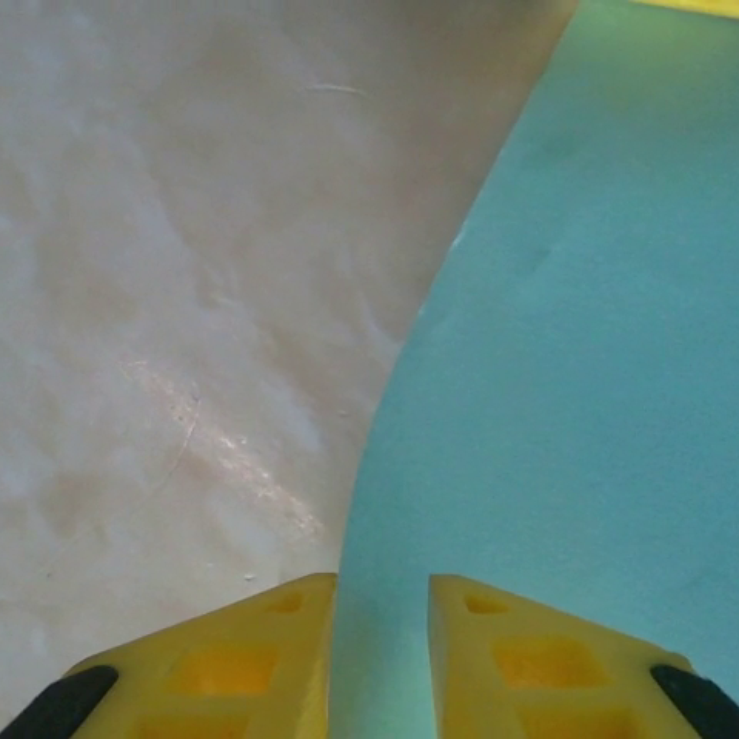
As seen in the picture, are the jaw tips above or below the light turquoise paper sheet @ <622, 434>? below
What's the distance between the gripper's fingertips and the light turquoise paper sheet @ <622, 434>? approx. 49 millimeters
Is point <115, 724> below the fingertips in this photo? yes
